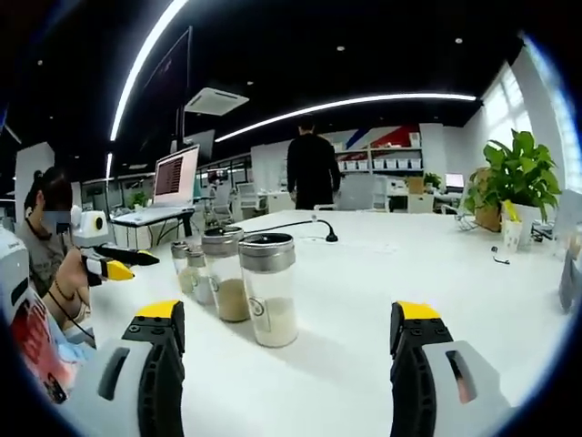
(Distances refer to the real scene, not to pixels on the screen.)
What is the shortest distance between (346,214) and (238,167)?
4.829 m

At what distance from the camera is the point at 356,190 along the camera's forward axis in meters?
1.875

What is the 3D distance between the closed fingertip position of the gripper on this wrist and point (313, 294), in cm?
17.3

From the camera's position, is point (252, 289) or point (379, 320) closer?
point (252, 289)

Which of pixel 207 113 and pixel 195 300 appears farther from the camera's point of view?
pixel 207 113

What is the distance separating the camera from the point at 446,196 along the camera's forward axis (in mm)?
1903

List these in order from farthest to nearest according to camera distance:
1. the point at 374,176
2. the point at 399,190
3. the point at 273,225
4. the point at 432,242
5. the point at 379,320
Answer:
1. the point at 399,190
2. the point at 374,176
3. the point at 273,225
4. the point at 432,242
5. the point at 379,320

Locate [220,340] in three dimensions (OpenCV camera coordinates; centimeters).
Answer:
(-8.2, 14.5, 18.5)

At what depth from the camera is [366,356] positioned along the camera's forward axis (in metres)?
0.147

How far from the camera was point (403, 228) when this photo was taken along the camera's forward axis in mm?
620

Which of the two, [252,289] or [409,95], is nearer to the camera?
[252,289]

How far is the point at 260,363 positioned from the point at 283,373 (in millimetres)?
27

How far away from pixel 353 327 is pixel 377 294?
0.088m

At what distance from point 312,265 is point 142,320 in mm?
363

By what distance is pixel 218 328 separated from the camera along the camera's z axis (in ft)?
0.678

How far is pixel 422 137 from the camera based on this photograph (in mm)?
3748

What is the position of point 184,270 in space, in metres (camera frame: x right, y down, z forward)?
(-0.179, 0.090, 0.283)

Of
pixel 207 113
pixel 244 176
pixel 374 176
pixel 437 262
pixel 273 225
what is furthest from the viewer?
pixel 244 176

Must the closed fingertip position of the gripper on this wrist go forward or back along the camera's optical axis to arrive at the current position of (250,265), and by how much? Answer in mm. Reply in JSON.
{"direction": "forward", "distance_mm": 35}

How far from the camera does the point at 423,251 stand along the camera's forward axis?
39.3 cm

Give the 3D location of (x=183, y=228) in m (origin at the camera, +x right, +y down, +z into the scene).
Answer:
(-0.488, 0.046, 0.789)

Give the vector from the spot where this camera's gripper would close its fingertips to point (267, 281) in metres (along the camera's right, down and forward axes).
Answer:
(-0.030, 0.001, 0.036)

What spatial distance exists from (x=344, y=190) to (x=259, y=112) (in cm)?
292.8

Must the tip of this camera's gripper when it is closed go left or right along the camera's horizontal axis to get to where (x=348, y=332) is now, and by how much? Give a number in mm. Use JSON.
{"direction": "right", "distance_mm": 59}

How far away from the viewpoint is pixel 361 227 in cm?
70.8

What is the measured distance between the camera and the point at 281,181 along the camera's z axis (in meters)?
5.259

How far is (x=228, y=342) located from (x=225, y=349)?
0.038 feet
